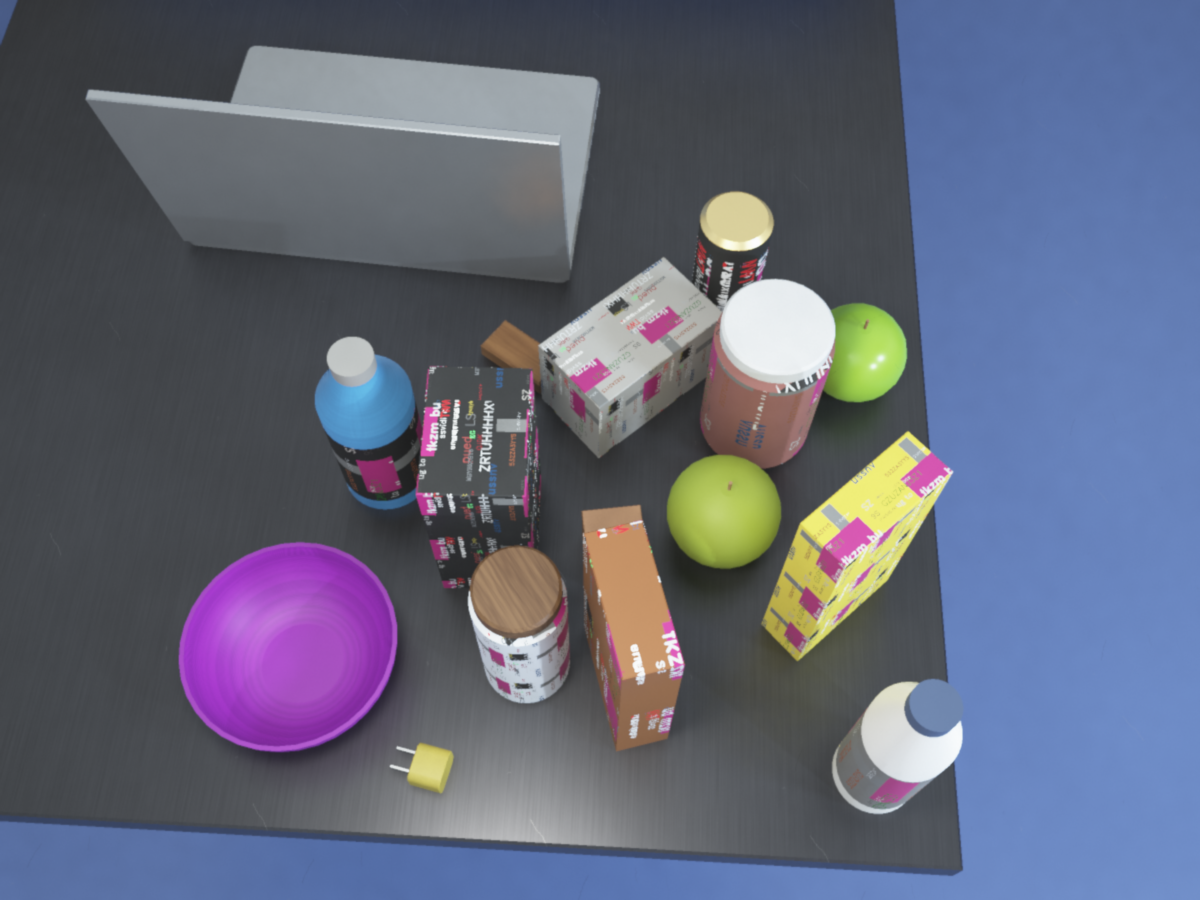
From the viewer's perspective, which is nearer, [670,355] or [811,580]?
[811,580]

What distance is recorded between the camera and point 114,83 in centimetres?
110.4

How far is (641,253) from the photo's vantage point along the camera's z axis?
102.2cm

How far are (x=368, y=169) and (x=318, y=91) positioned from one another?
0.861ft

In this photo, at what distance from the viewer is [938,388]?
1.78m

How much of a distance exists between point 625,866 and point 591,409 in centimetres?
79.6

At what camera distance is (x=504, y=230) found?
932mm

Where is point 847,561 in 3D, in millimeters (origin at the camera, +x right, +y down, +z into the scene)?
(143, 64, 700)

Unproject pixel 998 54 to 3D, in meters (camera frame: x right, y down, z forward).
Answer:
(0.683, -0.678, 2.078)

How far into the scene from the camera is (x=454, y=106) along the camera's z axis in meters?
1.08

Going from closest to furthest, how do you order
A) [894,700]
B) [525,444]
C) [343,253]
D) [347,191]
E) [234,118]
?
[894,700] < [525,444] < [234,118] < [347,191] < [343,253]

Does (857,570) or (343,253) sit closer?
(857,570)

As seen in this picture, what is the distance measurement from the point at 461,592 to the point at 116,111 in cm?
41.2

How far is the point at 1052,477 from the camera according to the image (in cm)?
171.1

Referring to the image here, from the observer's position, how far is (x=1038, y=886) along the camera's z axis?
4.792ft

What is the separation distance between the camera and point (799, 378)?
0.81m

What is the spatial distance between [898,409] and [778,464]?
4.42 inches

